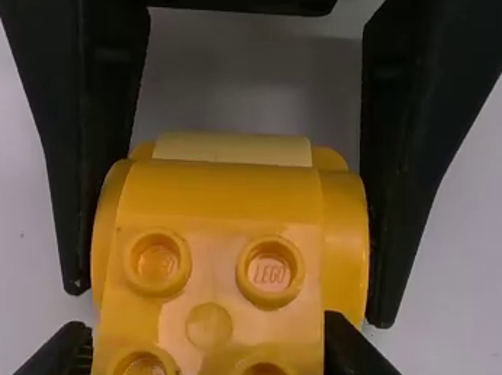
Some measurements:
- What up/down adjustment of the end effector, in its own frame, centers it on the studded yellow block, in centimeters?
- Up by 1.8 centimetres
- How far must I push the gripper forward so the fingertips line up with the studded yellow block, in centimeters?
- Approximately 0.6 centimetres
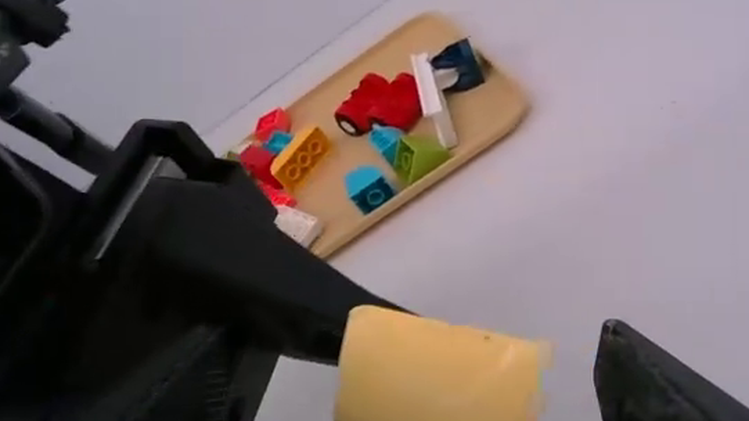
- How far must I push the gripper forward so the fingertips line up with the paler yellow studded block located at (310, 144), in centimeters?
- Approximately 40.1 centimetres
